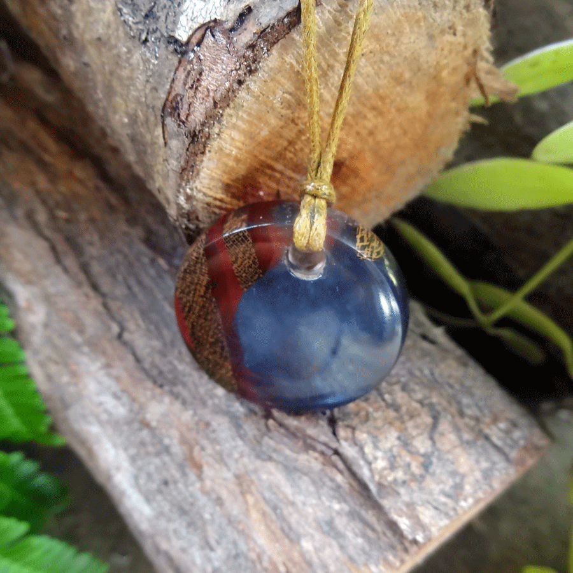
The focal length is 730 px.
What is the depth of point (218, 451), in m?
0.143
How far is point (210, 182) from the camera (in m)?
0.124
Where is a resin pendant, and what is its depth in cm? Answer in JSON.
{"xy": [291, 308], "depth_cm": 12.0}
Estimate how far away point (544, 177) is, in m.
0.142
